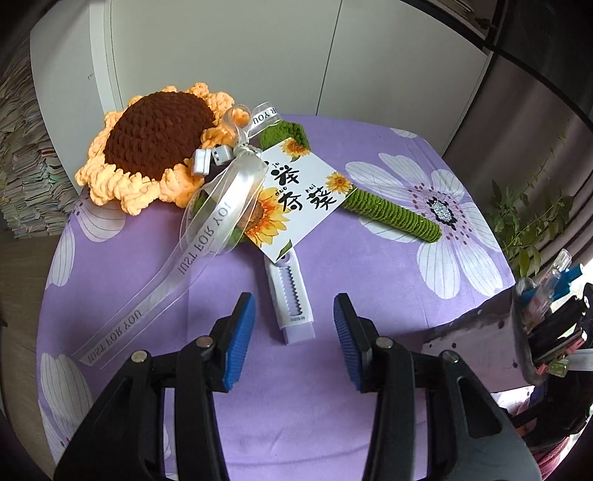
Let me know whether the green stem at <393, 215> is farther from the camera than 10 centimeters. Yep
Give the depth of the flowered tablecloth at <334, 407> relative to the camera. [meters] 0.124 meters
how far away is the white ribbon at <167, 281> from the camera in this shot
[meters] 0.155 meters
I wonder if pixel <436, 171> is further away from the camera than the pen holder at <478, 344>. Yep
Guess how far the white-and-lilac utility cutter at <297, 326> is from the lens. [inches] 5.7 inches
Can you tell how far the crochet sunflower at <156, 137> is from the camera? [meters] 0.162 meters
